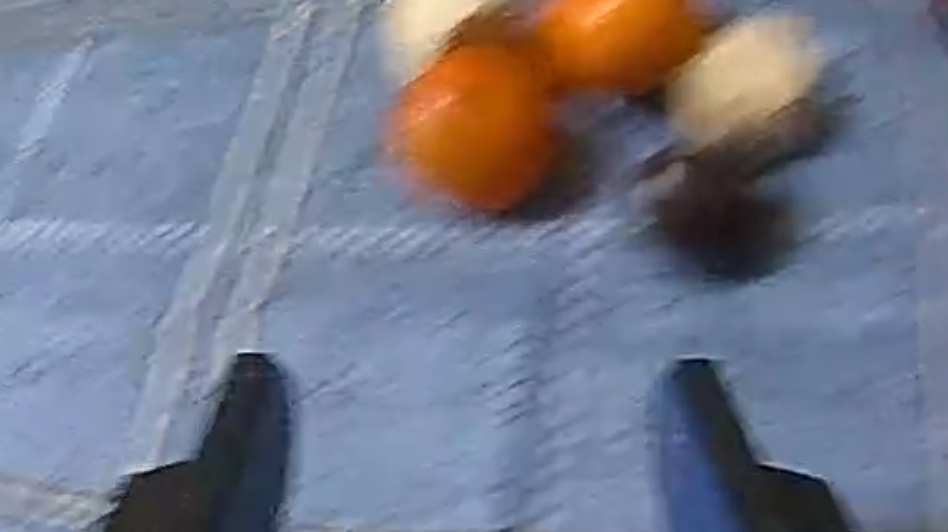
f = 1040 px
Jaw opening for the orange at (477,124) (mm)? 34
What distance separates the orange at (477,124) from the camera (mm)? 205
